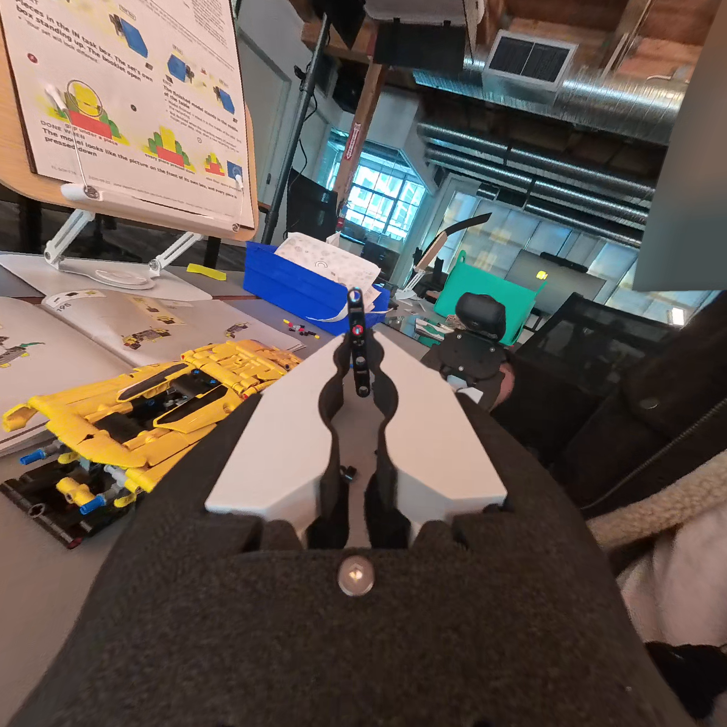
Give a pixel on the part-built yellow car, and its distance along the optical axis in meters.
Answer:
(157, 401), 0.215 meters

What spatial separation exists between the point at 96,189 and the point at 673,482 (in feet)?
2.009

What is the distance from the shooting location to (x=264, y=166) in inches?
181.65

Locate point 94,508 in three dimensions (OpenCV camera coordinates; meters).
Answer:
(-0.138, 0.074, 0.156)

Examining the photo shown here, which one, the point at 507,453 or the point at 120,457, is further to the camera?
the point at 120,457

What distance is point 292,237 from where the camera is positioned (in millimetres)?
738

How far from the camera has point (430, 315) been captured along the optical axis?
1.388m

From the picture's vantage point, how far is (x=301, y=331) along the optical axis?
564 mm

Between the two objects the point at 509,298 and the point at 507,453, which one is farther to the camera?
the point at 509,298

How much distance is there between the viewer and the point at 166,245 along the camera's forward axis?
316.9 centimetres

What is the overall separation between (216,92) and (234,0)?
259.7 centimetres

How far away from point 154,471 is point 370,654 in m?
0.168

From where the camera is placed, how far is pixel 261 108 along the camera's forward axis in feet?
13.675

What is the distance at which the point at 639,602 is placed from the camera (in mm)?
248

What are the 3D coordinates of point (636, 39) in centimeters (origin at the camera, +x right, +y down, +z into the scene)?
(253.1, -300.4, 282.6)

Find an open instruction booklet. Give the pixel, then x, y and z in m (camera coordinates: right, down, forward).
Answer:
(98,338), at (-0.265, -0.025, 0.305)

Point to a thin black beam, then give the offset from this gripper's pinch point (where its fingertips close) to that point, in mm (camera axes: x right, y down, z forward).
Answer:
[356, 309], offset (-3, -10, -13)

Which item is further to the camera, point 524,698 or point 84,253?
point 84,253

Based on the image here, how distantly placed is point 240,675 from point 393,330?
835 mm

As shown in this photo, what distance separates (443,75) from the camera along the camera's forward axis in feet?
10.240

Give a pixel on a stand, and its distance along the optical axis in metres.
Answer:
[130,118], 0.357 metres

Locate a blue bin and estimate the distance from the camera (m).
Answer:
(299, 287), 0.622 m
